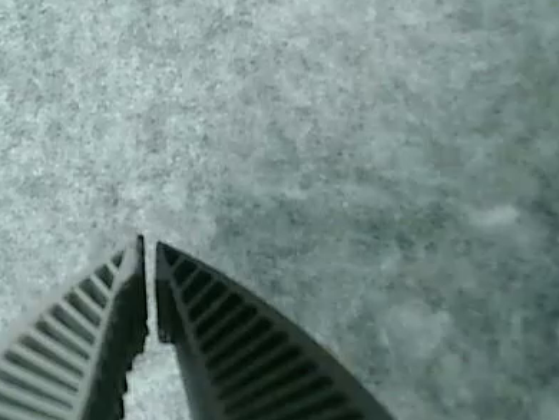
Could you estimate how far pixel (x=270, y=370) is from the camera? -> That's 9.4 cm.
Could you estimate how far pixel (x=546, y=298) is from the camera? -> That's 13.2 cm.
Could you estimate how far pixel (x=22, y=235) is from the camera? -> That's 14.4 cm.
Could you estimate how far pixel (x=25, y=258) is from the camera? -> That's 14.4 cm.
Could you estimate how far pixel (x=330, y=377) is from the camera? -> That's 9.2 cm.
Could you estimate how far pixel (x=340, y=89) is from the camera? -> That's 13.6 cm.
